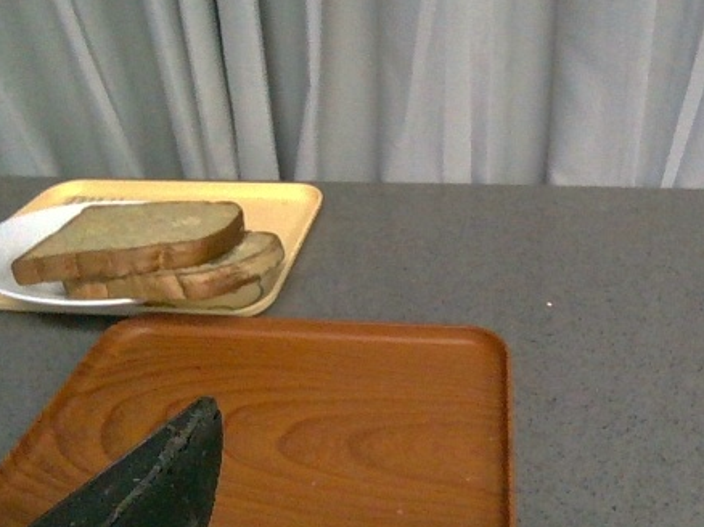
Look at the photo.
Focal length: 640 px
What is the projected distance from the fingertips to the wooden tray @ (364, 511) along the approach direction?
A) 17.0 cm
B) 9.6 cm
A)
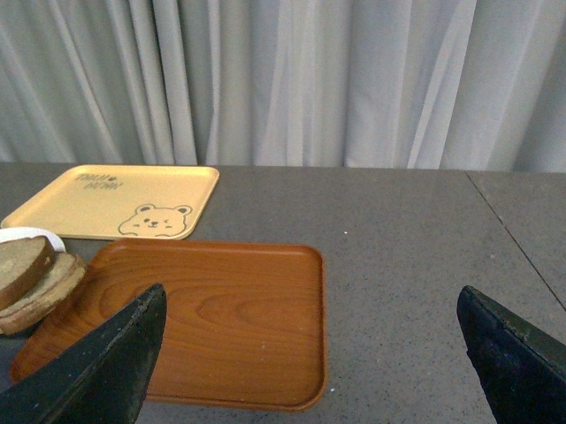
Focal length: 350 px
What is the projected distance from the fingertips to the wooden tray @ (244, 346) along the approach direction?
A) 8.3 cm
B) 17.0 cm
B)
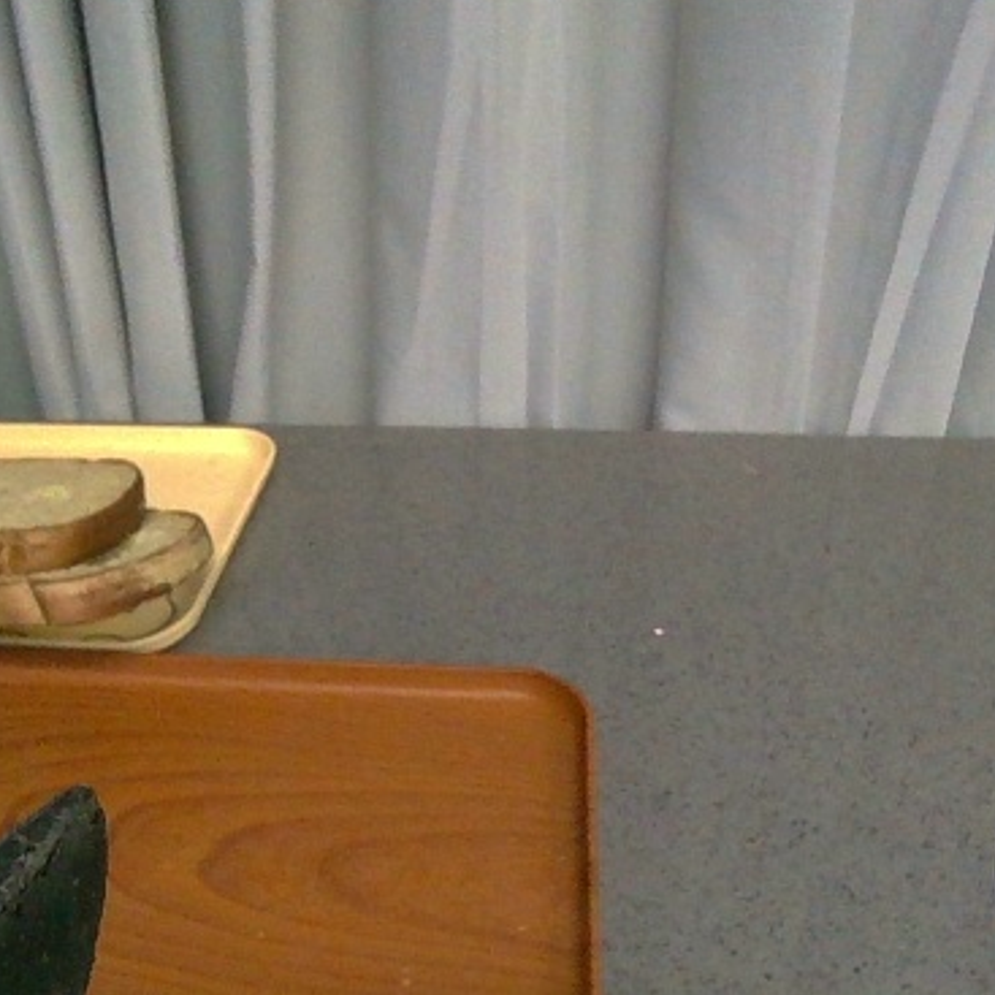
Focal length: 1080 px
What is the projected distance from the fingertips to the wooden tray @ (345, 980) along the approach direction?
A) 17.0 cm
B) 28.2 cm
A)
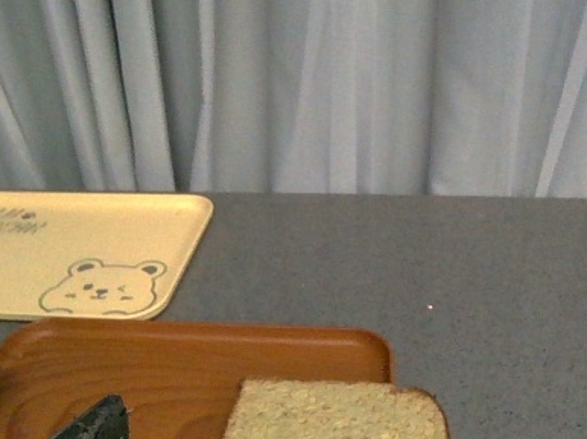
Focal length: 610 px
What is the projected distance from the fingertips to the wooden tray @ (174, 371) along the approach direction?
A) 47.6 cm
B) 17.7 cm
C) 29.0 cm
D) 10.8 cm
C)
